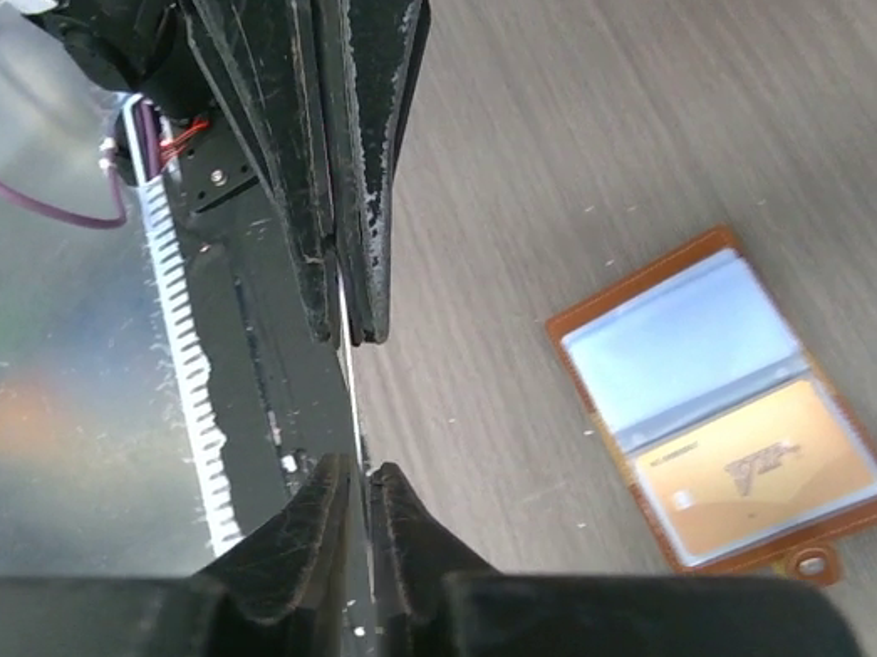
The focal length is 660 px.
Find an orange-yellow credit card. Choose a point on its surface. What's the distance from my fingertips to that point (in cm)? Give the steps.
Where the fingertips would meet: pixel (357, 471), depth ≈ 14.9 cm
Orange-yellow credit card: pixel (775, 463), depth ≈ 30.5 cm
Forward = object depth − fingertip depth = 30.5 − 14.9 = 15.6 cm
Right of the fingertips ≈ 19.3 cm
Down from the fingertips ≈ 1.6 cm
Straight-line distance = √(forward² + right² + down²) = √(15.6² + 19.3² + 1.6²) = 24.9 cm
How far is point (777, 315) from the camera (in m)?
0.32
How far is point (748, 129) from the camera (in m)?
0.34
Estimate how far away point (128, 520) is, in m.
0.48
